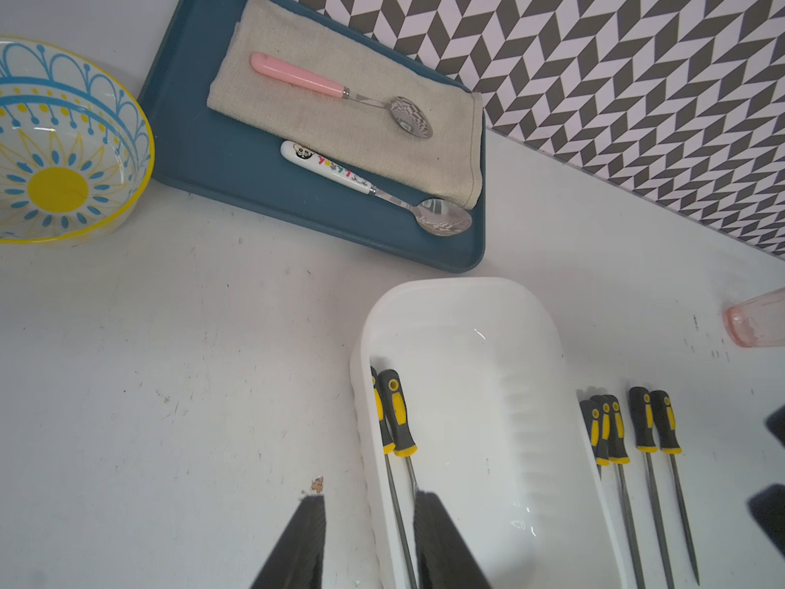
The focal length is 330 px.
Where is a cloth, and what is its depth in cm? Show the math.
Position in the image: (350, 131)
Endpoints: (228, 50), (480, 154)
Span in the image = sqrt((480 - 228)^2 + (154 - 50)^2) = 273 px
Real span: about 27.5 cm
Distance from the camera = focal length * real span / span in the image = 330 * 27.5 / 273 = 33.2 cm
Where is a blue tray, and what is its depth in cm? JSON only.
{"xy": [220, 158], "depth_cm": 28.6}
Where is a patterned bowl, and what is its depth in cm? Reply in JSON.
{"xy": [7, 140], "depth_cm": 22.7}
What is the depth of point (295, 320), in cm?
27.1
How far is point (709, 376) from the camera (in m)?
0.433
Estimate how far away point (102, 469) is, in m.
0.207
